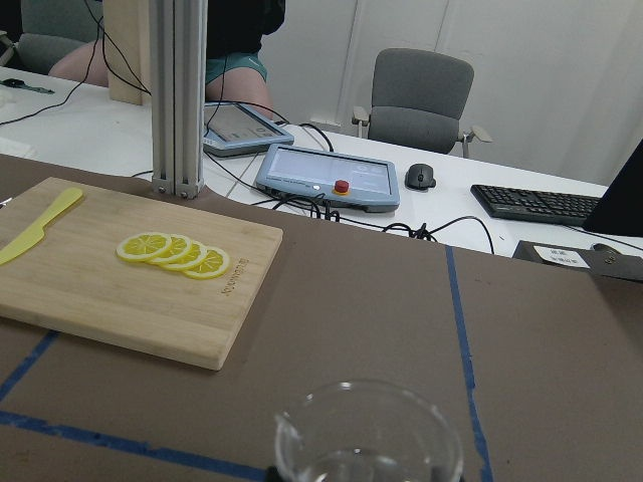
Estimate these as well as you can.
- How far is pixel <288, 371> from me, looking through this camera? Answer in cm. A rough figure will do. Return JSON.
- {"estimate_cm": 44}
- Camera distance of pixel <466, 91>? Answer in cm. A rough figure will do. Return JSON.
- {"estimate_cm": 207}
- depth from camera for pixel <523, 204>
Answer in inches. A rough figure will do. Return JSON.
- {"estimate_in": 42}
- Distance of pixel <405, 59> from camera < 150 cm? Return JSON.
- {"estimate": false}
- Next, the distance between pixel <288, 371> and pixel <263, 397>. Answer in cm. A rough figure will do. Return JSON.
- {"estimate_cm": 4}
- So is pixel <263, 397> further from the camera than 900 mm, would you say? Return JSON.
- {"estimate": false}
